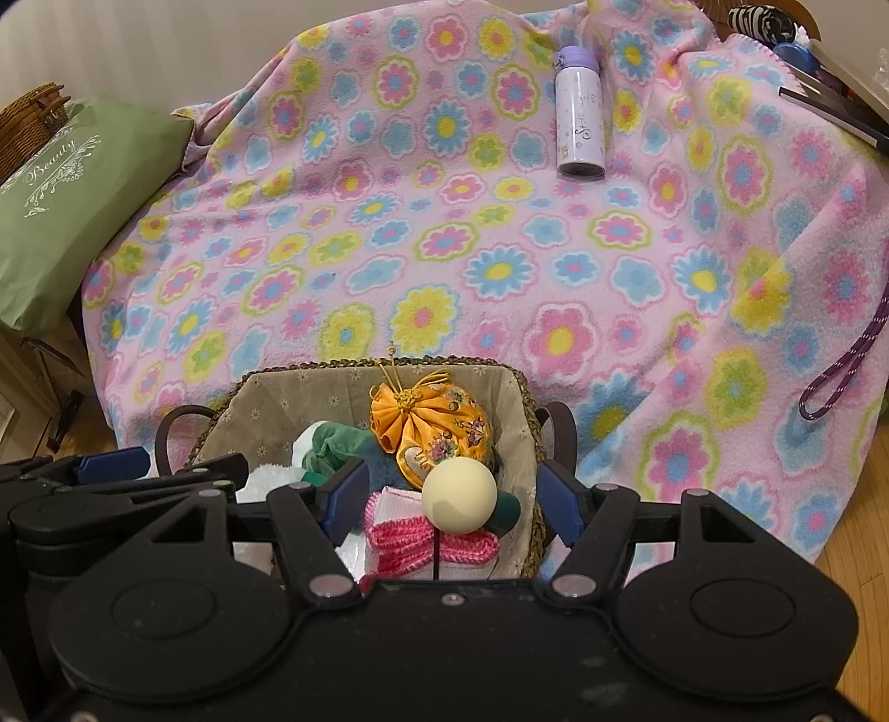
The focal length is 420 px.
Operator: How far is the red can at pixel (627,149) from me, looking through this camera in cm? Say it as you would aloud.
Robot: Not in the image
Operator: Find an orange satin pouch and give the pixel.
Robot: (428,428)
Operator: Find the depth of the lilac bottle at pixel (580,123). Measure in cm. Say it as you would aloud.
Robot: Forty-four centimetres
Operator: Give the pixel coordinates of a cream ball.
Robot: (458,494)
